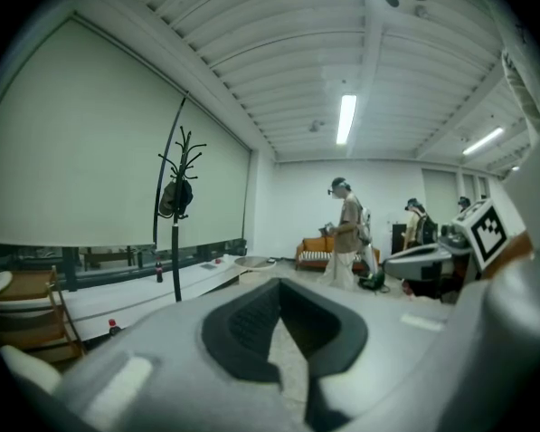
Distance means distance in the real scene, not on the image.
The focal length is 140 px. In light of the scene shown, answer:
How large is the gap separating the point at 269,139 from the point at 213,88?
5.467 ft

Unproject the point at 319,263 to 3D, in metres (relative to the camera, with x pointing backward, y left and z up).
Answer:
(-2.623, -1.009, -0.974)

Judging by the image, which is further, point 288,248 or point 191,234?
point 288,248

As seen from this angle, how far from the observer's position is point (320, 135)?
8.108 feet

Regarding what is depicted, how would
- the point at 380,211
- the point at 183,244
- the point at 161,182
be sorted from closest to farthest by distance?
the point at 161,182 < the point at 183,244 < the point at 380,211

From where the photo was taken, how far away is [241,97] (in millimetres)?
1651

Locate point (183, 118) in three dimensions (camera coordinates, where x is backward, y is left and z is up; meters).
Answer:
(-1.267, 1.063, 1.160)

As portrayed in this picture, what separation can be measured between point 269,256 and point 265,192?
162.4cm

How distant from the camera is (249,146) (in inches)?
102.92

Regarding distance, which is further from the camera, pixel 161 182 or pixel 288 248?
pixel 288 248

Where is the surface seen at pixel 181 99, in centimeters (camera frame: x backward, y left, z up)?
(-116.3, 109.4, 138.9)

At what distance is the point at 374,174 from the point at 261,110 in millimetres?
2912

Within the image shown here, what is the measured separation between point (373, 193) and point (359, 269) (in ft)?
5.883

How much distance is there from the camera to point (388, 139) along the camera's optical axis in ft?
6.943

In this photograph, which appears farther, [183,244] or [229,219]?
[229,219]

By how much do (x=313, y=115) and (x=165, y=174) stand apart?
7.758ft

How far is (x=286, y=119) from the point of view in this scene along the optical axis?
2112mm

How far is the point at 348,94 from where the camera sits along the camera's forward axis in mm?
1078

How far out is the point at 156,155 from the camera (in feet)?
3.585

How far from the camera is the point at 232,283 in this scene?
2.039m

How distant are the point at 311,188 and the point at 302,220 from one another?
0.825m

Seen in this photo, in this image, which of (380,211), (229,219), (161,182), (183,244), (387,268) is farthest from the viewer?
(380,211)

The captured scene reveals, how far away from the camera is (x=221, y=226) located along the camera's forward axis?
84.18 inches
